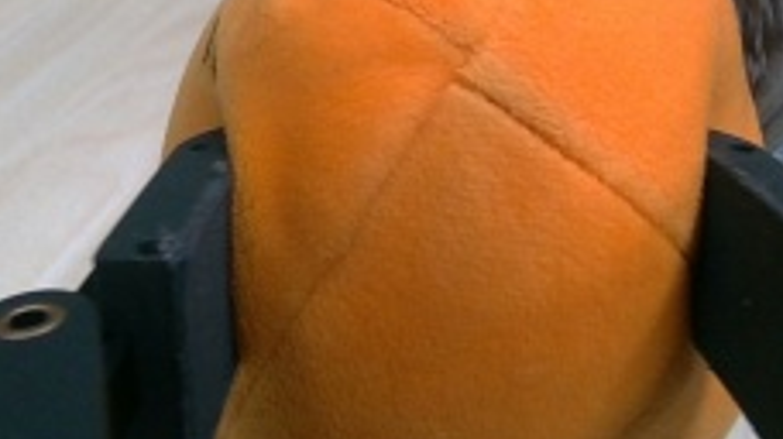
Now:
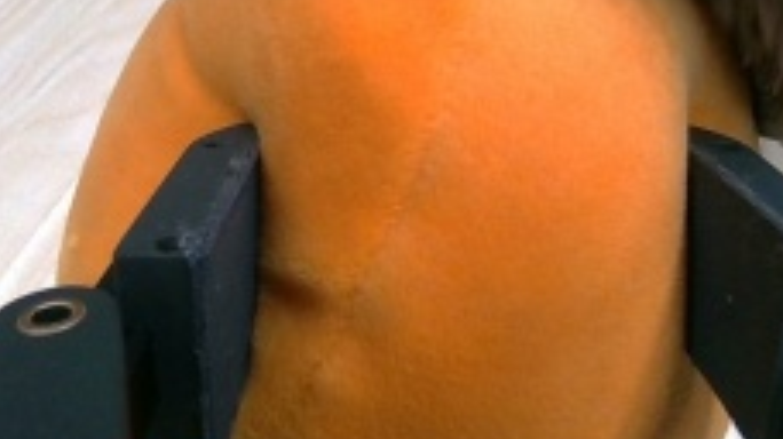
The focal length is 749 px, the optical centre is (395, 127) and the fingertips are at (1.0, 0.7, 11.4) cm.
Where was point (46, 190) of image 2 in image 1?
[83, 204]
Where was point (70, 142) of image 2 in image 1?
[105, 162]
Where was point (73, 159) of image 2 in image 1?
[109, 178]
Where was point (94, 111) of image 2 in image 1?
[131, 136]
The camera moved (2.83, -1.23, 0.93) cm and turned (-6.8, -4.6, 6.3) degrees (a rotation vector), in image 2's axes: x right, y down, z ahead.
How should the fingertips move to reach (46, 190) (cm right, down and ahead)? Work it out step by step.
In image 1: (83, 204)
Lens distortion: small
Without the rotation = (83, 204) rotated by (6.8, 4.6, -6.3) degrees = (158, 143)
Parallax in x = 158 − 46 = 112 px
Pixels from centre = 158 − 395 = -237 px
Depth = (focal length × move right − pixels from centre × move ahead) ÷ parallax = (749 × 2.83 − (-237) × 0.93) ÷ 112 = (2119.67 − (-220.41)) ÷ 112 = 2340.08 ÷ 112 = 20.9 cm
Right of the camera = (x − centre x) × depth ÷ focal length = (46 − 395) × 20.9 ÷ 749 = -9.7 cm
Down from the camera = (y − centre y) × depth ÷ focal length = (190 − 127) × 20.9 ÷ 749 = 1.8 cm
From the fingertips = (right, down, depth) − fingertips = (-9.7, 1.8, 20.9) − (1.0, 0.7, 11.4) = (-10.7, 1.1, 9.5) cm
Between the fingers? no
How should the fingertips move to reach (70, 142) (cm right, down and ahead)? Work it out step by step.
In image 1: (105, 162)
Lens distortion: small
Without the rotation = (105, 162) rotated by (6.8, 4.6, -6.3) degrees = (173, 101)
Parallax in x = 173 − 70 = 103 px
Pixels from centre = 173 − 395 = -222 px
Depth = (focal length × move right − pixels from centre × move ahead) ÷ parallax = (749 × 2.83 − (-222) × 0.93) ÷ 103 = (2119.67 − (-206.46)) ÷ 103 = 2326.13 ÷ 103 = 22.6 cm
Right of the camera = (x − centre x) × depth ÷ focal length = (70 − 395) × 22.6 ÷ 749 = -9.8 cm
Down from the camera = (y − centre y) × depth ÷ focal length = (142 − 127) × 22.6 ÷ 749 = 0.5 cm
From the fingertips = (right, down, depth) − fingertips = (-9.8, 0.5, 22.6) − (1.0, 0.7, 11.4) = (-10.8, -0.2, 11.2) cm
Between the fingers? no
